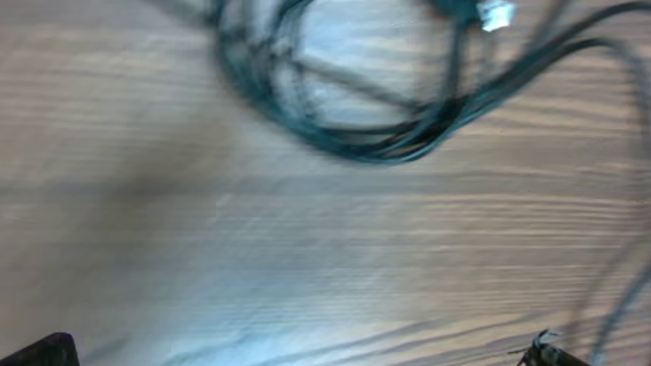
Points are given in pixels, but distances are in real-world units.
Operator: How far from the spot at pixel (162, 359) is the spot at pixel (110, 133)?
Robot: Approx. 12.9cm
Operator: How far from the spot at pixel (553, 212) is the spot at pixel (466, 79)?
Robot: Approx. 10.0cm
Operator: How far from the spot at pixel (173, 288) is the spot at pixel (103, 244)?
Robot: Approx. 4.4cm
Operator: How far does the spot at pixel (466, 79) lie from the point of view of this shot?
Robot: Approx. 25.6cm
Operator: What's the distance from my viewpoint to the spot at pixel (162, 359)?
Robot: Approx. 25.2cm
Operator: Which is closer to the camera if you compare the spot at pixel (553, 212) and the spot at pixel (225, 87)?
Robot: The spot at pixel (225, 87)
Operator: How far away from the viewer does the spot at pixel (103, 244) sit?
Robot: Approx. 23.6cm
